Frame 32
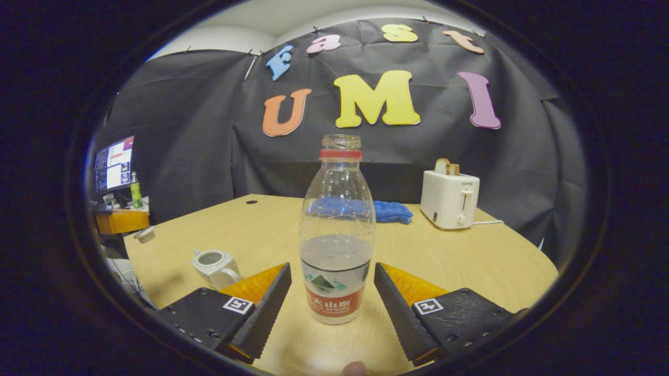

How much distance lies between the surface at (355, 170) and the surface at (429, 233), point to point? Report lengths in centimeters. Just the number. 37.5
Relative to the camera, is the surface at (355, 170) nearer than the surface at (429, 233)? yes
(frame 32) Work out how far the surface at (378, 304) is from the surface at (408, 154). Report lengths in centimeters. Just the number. 55.6
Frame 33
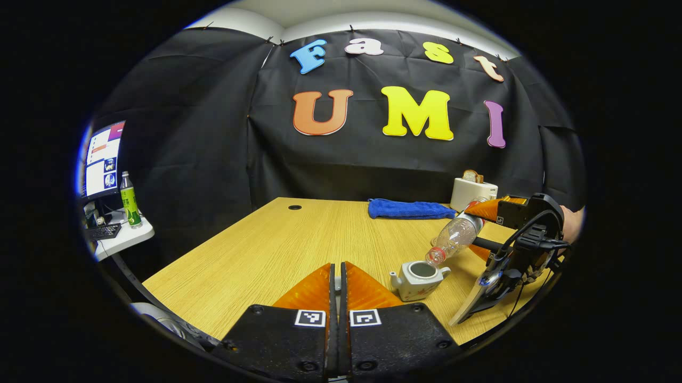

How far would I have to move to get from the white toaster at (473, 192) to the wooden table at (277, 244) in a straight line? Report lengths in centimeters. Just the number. 66.9
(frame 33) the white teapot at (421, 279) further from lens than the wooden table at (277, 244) no
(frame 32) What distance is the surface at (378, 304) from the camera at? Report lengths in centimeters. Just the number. 17.2
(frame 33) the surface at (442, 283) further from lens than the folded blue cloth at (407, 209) no
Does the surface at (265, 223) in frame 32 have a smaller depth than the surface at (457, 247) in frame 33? no
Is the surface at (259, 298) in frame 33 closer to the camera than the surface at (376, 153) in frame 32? yes
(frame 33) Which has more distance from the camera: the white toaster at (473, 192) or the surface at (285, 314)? white toaster at (473, 192)
